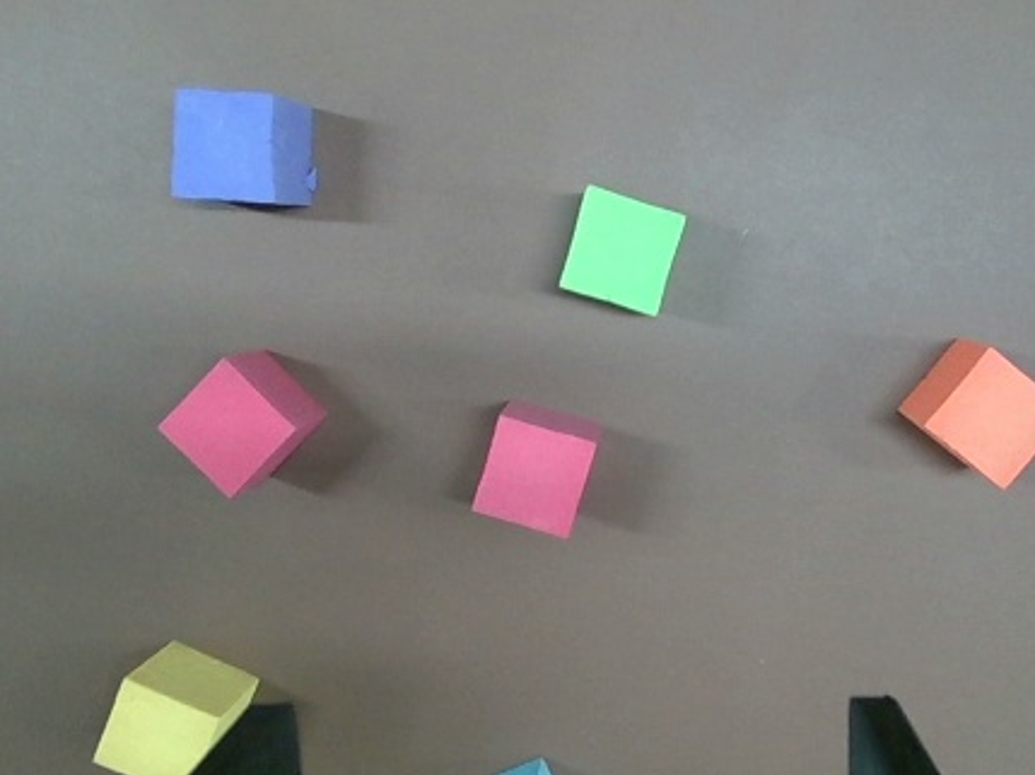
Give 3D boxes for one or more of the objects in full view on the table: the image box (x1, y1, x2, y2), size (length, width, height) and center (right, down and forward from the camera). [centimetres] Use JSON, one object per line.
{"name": "blue cube", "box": [171, 89, 316, 208], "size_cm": [6.4, 6.1, 6.1], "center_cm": [-15.5, -14.0, 57.5]}
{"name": "pink cube", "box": [159, 350, 326, 497], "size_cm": [7.0, 6.5, 6.0], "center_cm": [-15.8, 1.8, 59.8]}

